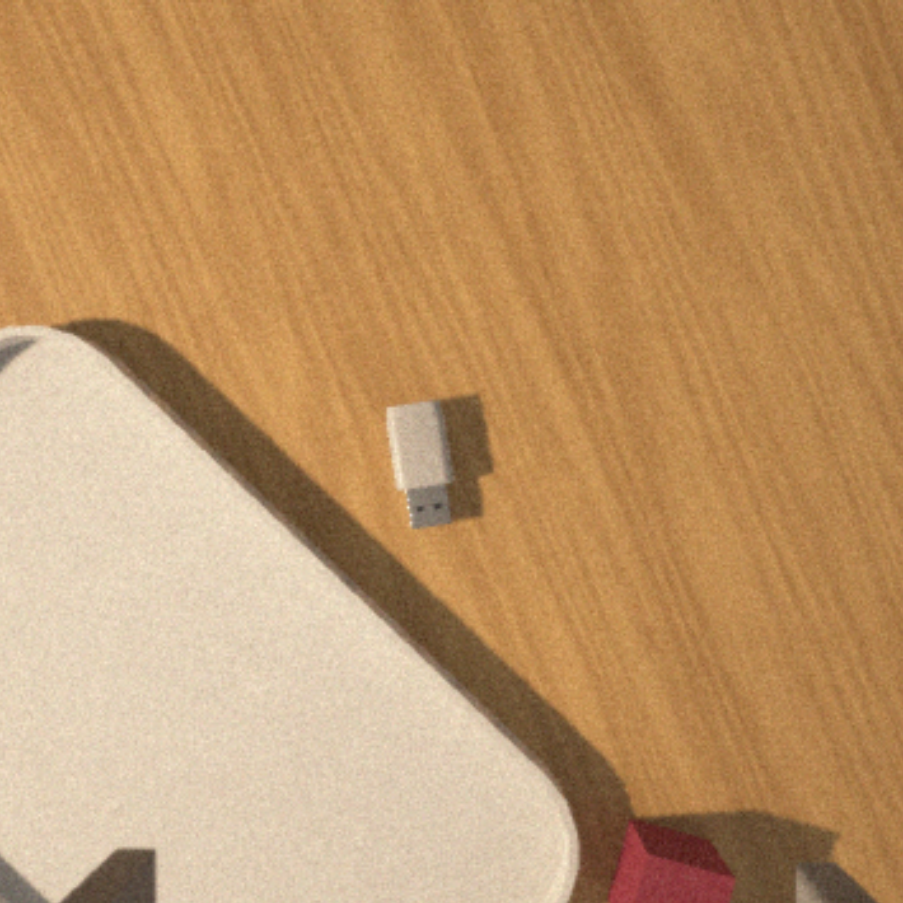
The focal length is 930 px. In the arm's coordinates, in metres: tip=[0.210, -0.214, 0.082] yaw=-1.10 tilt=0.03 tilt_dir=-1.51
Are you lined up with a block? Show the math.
Block: pixel (670, 873)
Where the gripper would land: (459, 698)
Offset right in the picture: about 0.058 m
Offset up in the picture: about -0.045 m
Picture right, in the arm's axes = (cos(yaw), sin(yaw)) = (cos(-1.10), sin(-1.10)) = (0.454, -0.891)
Picture up, in the arm's axes = (-sin(yaw), cos(yaw)) = (0.891, 0.454)
Move = offset right * picture right + offset up * picture up = 0.058 * (0.454, -0.891) + (-0.045) * (0.891, 0.454) = (-0.014, -0.072) m
Goal = tip + move = (0.210, -0.214) + (-0.014, -0.072) = (0.196, -0.286) m
Length of the move = sqrt((-0.014)^2 + (-0.072)^2) = 0.073 m
Lined up (within 0.02 m)? 0.073 >= 0.02, so no
